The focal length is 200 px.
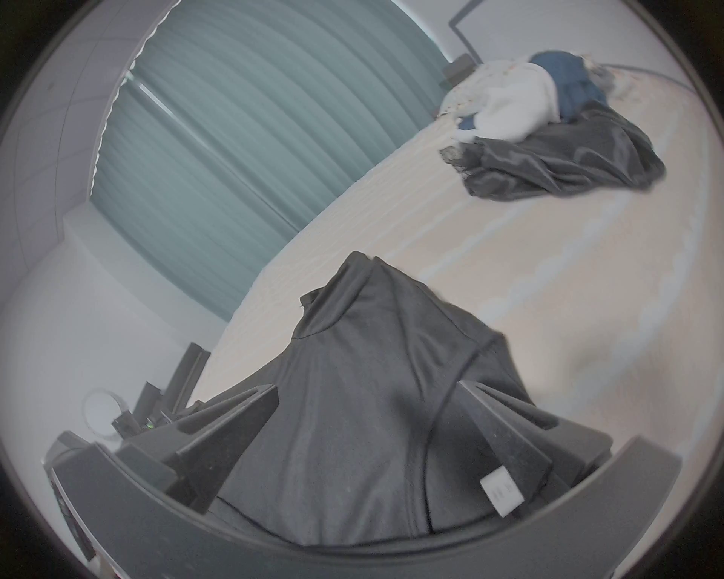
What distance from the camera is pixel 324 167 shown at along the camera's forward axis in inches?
48.59

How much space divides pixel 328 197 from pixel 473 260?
1421mm

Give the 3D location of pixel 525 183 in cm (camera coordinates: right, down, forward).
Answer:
(17.3, -11.3, 15.2)

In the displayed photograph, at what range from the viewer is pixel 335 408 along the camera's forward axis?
0.515ft

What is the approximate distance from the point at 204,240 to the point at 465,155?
2093 millimetres

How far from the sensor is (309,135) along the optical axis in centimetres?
108.9

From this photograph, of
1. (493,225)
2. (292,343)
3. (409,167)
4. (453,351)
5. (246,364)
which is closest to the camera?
(453,351)

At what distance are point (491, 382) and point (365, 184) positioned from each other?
0.864 metres

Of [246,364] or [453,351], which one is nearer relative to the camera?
[453,351]

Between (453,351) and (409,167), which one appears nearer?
(453,351)

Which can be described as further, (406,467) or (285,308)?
(285,308)

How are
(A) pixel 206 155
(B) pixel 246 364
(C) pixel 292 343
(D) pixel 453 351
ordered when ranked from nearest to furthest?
1. (D) pixel 453 351
2. (C) pixel 292 343
3. (B) pixel 246 364
4. (A) pixel 206 155

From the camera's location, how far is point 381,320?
19.0 centimetres

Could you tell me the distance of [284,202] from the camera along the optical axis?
1.376 metres

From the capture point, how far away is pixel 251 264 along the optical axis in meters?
1.712

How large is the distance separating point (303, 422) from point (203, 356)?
93.36 inches

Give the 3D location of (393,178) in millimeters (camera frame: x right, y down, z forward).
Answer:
(97, -339, 545)

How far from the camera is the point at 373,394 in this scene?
5.58 inches

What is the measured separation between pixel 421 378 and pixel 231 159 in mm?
1752

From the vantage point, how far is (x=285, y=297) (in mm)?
499

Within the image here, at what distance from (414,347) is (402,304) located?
1.71 inches

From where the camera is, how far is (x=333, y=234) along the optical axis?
57.1 centimetres

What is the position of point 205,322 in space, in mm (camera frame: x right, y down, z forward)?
(-1897, 396, 1976)
